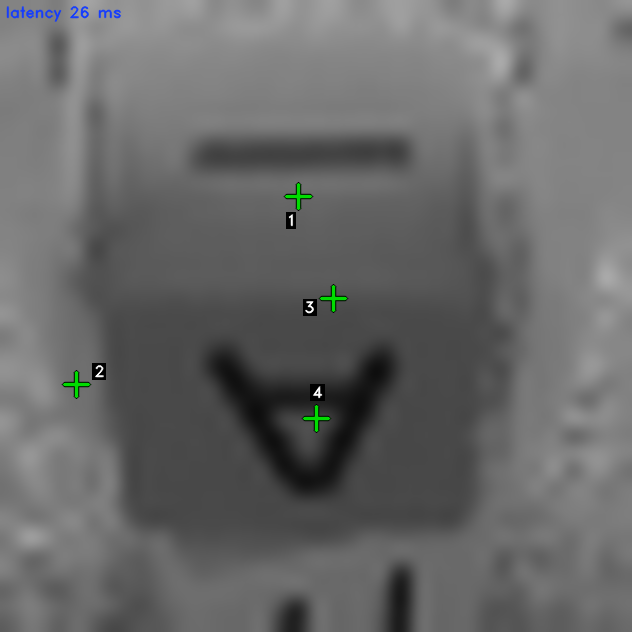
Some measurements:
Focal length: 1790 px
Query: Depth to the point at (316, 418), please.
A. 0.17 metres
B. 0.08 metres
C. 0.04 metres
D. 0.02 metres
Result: A. 0.17 metres
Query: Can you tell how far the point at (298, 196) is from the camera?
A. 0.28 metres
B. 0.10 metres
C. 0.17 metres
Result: C. 0.17 metres
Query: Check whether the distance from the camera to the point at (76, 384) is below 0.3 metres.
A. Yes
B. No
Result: A. Yes
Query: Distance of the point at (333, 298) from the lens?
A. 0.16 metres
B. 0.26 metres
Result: A. 0.16 metres
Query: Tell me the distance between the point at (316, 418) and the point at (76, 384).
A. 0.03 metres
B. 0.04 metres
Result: A. 0.03 metres
